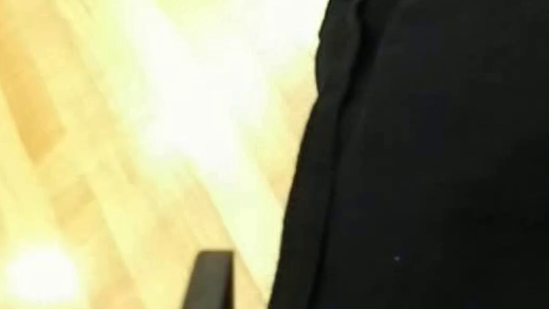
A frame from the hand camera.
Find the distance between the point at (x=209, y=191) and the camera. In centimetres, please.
36.0
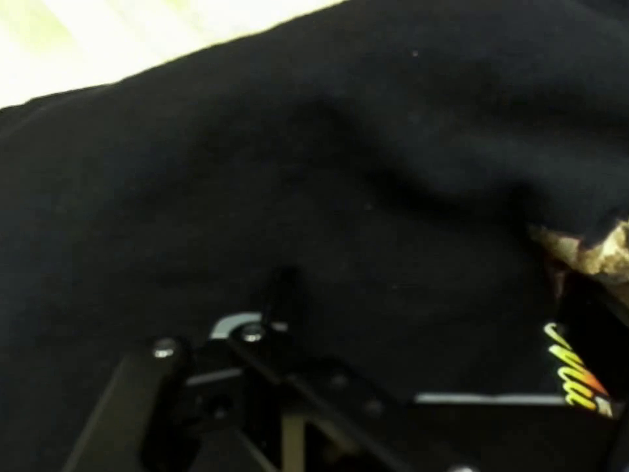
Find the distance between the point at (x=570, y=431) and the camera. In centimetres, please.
8.4
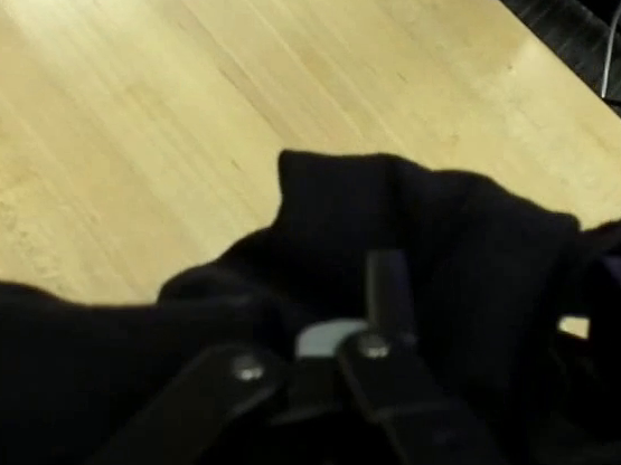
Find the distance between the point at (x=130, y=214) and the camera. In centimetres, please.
28.9
